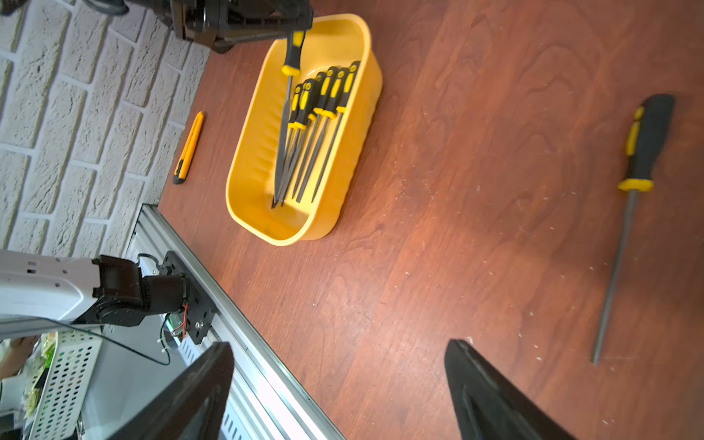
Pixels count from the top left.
1. need to line up on the shallow yellow plastic tub @ <338, 39>, how much each way
Measure in centimetres. Just the number. Use signs: + is right and down.
(-0.5, -13.4)
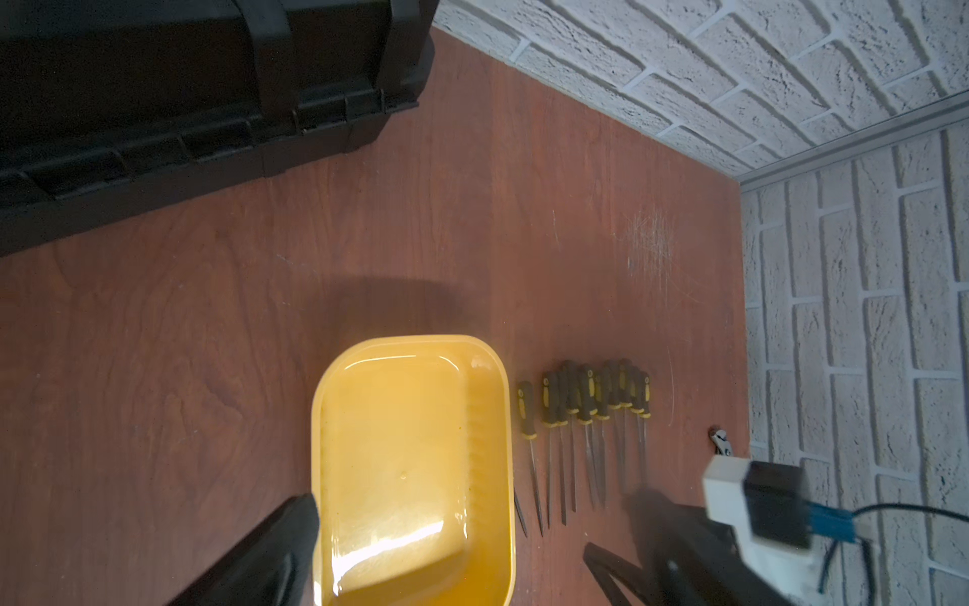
2. need to line up on the black toolbox @ <163, 102>, how much each way
Measure in centimetres. Just the number. Count right and down as positive.
(-14.7, -9.8)
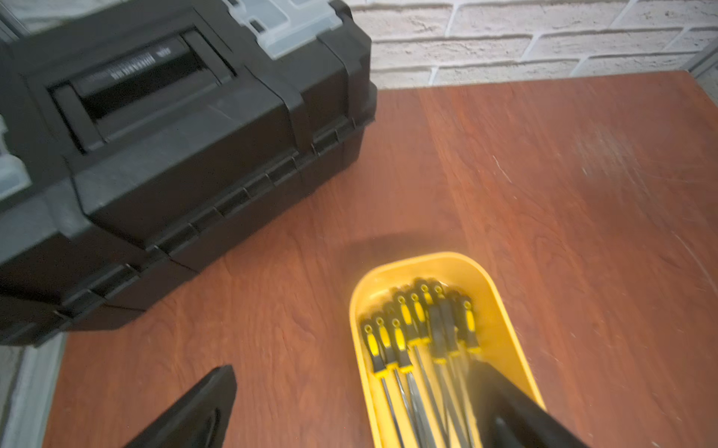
3. need to line up on the storage box @ <180, 118>, how much each way
Measure in centimetres. Just the number. Count right and down as positive.
(-14.1, -7.1)
